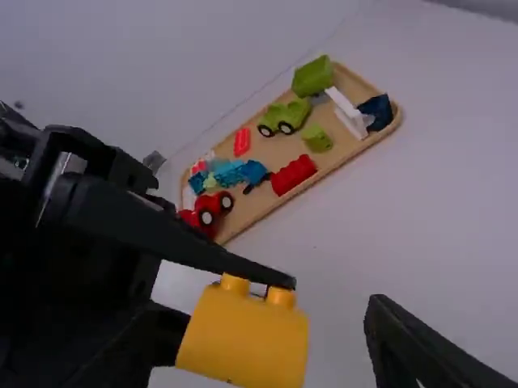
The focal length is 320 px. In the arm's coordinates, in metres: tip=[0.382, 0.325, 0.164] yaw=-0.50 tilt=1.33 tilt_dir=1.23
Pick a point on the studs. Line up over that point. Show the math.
Studs: pixel (281, 297)
Going straight down, the gripper lands at: (262, 313)
Gap right in the image ~ 0.005 m
Gap up in the image ~ 0.005 m
Image right, in the arm's axes = (cos(yaw), sin(yaw)) = (cos(-0.50), sin(-0.50)) = (0.878, -0.479)
Image up, in the arm's axes = (-sin(yaw), cos(yaw)) = (0.479, 0.878)
Move = gap right * image right + gap up * image up = 0.005 * (0.878, -0.479) + 0.005 * (0.479, 0.878) = (0.007, 0.002) m
Target = tip + move = (0.382, 0.325) + (0.007, 0.002) = (0.389, 0.327) m
Length of the move = sqrt(0.007**2 + 0.002**2) = 0.007 m
Lined up before moving (within 0.02 m)? 0.007 < 0.02, so yes
